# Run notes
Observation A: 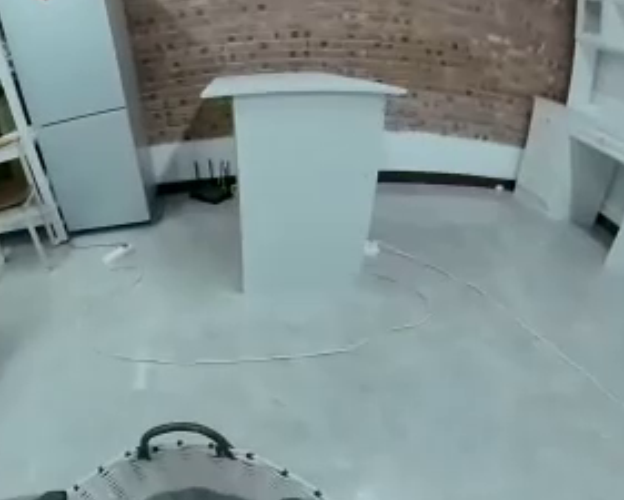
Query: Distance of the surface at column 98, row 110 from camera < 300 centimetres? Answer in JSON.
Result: {"estimate": true}
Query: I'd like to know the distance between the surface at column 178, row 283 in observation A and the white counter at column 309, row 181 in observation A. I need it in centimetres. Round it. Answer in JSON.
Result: {"estimate_cm": 66}
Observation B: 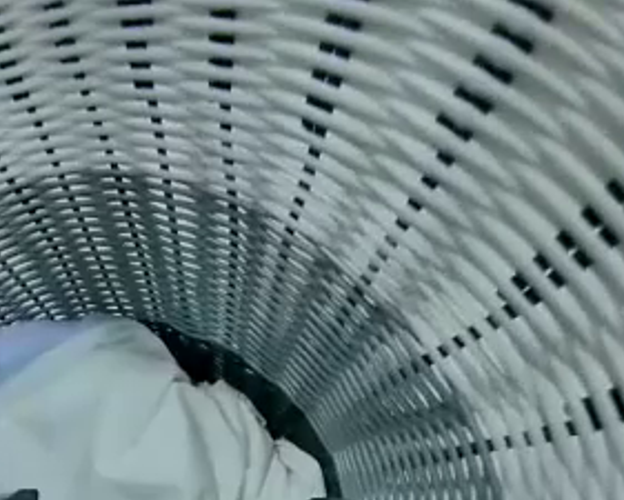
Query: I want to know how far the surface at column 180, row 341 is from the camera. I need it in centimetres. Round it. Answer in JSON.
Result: {"estimate_cm": 25}
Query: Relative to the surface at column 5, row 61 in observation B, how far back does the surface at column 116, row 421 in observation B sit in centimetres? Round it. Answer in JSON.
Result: {"estimate_cm": 7}
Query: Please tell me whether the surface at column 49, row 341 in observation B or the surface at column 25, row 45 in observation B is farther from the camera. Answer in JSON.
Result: {"estimate": "surface at column 49, row 341 in observation B"}
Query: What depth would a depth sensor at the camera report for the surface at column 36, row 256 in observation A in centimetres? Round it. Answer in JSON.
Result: {"estimate_cm": 143}
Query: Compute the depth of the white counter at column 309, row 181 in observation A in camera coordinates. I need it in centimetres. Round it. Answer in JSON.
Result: {"estimate_cm": 114}
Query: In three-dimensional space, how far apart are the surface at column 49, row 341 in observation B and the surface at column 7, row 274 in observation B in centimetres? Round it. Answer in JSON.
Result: {"estimate_cm": 6}
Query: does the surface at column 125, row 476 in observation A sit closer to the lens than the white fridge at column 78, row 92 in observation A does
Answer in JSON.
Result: {"estimate": true}
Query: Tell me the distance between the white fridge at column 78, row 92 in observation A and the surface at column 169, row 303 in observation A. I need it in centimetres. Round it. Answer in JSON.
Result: {"estimate_cm": 112}
